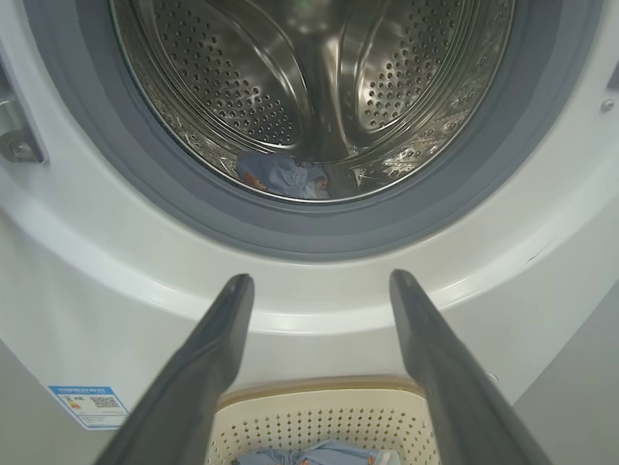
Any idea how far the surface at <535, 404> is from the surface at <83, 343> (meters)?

0.572 m

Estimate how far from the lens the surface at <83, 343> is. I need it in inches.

12.7 in

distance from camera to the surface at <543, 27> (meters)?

0.193 m

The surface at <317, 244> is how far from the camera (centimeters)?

28.7 cm

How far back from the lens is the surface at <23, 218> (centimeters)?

24.4 cm

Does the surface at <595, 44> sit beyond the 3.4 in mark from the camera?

yes

